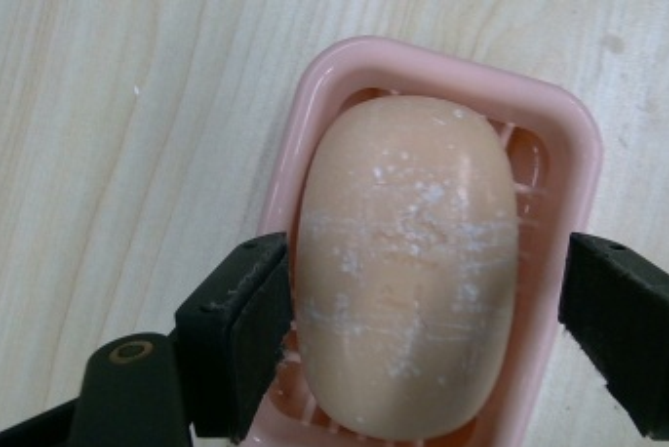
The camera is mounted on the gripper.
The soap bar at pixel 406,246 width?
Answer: That'd be about 0.05 metres.
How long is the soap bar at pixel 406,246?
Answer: Best guess, 0.07 metres.
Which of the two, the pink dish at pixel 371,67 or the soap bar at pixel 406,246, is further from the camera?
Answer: My answer is the pink dish.
